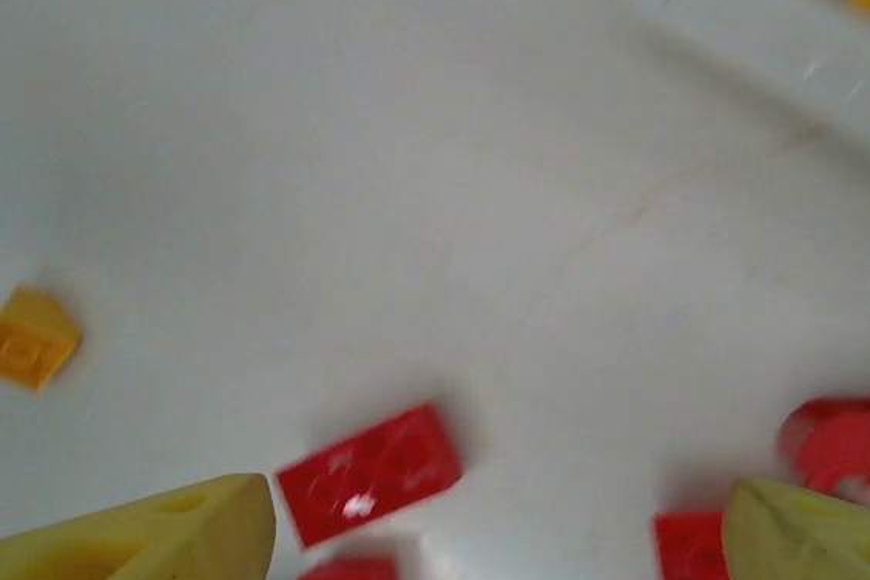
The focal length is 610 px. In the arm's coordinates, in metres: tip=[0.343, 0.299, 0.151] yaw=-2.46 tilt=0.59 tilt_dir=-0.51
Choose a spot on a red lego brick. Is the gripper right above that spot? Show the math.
Red lego brick: at (395, 463)
Going straight down, the gripper lands at: (584, 409)
Error right in the picture ≈ -0.066 m
Error up in the picture ≈ -0.019 m
Picture right, in the arm's axes = (cos(yaw), sin(yaw)) = (cos(-2.46), sin(-2.46)) = (-0.777, -0.630)
Picture up, in the arm's axes = (-sin(yaw), cos(yaw)) = (0.630, -0.777)
Move = error right × picture right + error up × picture up = -0.066 × (-0.777, -0.630) + (-0.019) × (0.630, -0.777) = (0.039, 0.056) m
New position = tip + move = (0.343, 0.299) + (0.039, 0.056) = (0.382, 0.355) m
Distance to move = √(0.039² + 0.056²) = 0.068 m
Lined up (within 0.02 m)? 0.068 ≥ 0.02, so no
